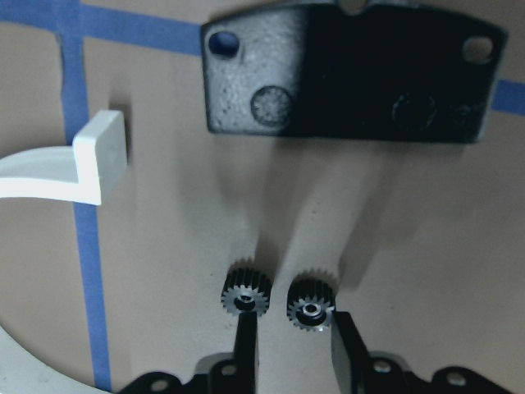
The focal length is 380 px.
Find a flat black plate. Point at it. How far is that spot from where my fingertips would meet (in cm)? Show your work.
Where the fingertips would meet: at (294, 335), depth: about 16.0 cm
Flat black plate: at (353, 78), depth: about 11.6 cm
Ahead = object depth - fingertip depth = 11.6 - 16.0 = -4.4 cm
Right of the fingertips: about 1.5 cm
Down from the fingertips: about -9.4 cm
Straight-line distance = sqrt(ahead^2 + right^2 + down^2) = sqrt((-4.4)^2 + 1.5^2 + (-9.4)^2) = 10.5 cm
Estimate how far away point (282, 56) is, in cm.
11.5
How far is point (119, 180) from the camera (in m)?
0.154
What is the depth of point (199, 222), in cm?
16.0
